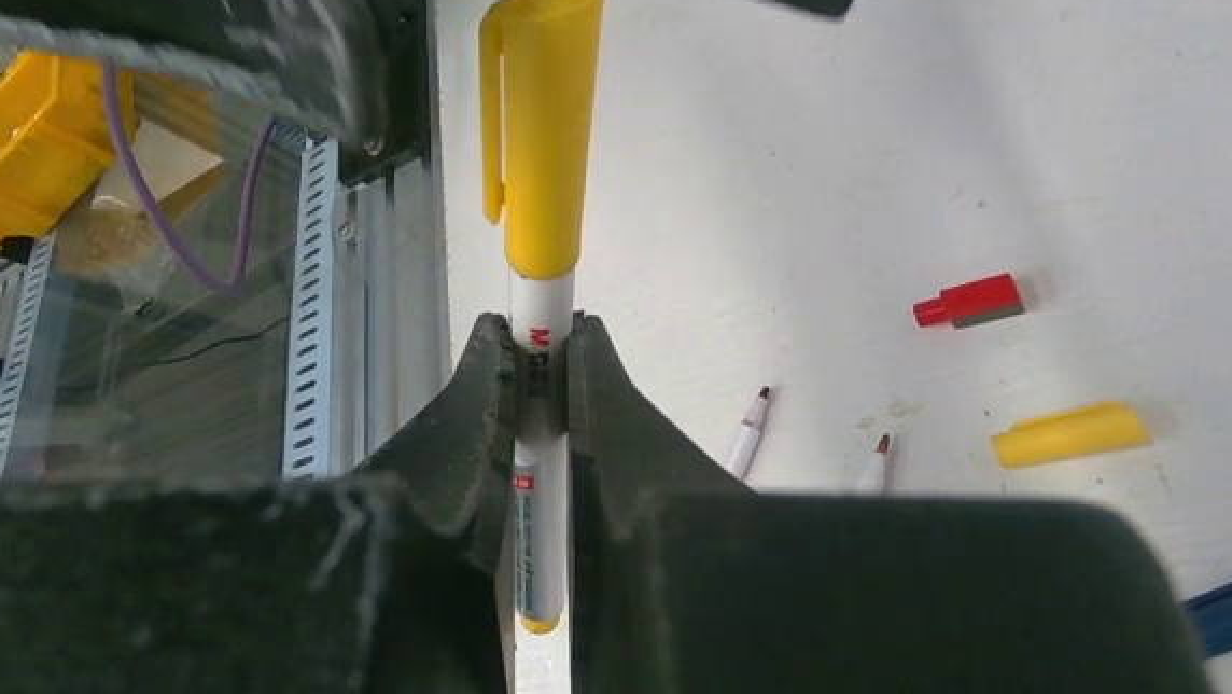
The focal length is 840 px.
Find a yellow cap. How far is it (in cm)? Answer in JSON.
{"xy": [539, 35], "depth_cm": 9.6}
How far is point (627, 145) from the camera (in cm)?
41.4
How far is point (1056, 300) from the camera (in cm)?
28.2
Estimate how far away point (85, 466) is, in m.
0.60
